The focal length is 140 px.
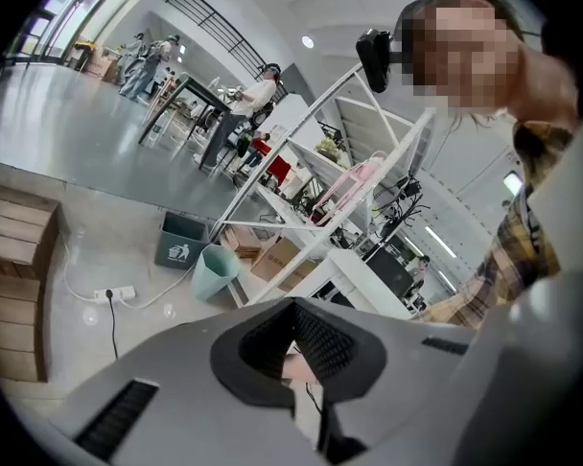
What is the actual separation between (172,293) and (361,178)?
1104 millimetres

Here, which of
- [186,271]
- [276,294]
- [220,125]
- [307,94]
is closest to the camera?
[186,271]

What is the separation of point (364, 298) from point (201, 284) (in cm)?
73.8

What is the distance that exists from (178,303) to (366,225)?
146.9 cm

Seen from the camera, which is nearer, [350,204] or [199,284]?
[350,204]

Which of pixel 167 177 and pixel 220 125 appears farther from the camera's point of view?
pixel 220 125

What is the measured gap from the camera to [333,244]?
4.443 ft

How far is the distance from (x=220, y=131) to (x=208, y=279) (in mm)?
1470

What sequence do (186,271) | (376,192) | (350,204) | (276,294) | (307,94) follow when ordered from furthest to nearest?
(307,94) > (376,192) > (276,294) > (186,271) > (350,204)

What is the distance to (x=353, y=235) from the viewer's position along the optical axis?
2.110 metres

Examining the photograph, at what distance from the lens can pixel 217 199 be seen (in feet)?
3.771

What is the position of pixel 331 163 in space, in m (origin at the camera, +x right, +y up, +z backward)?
(0.187, 0.324, -0.621)

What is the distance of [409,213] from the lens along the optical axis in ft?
4.457

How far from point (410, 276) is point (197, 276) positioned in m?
1.755

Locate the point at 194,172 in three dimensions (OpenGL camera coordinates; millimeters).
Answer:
(-966, 597, -1201)

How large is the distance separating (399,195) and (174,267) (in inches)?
73.70

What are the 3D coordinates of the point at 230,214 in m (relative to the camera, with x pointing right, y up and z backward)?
(-0.417, 0.126, -0.940)

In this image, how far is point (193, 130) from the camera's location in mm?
1779

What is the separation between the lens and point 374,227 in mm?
1209

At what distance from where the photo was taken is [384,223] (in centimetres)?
170.9

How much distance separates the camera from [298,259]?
65.0 cm

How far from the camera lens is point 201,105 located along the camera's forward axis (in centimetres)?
308.5
